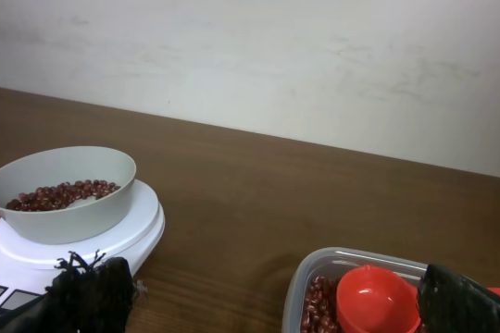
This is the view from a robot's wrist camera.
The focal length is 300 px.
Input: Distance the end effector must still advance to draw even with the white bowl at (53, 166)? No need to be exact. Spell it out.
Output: Twenty-two centimetres.
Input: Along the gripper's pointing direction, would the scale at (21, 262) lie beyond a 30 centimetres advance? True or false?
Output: False.
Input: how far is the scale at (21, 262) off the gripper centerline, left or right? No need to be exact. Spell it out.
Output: Left twenty-two centimetres.
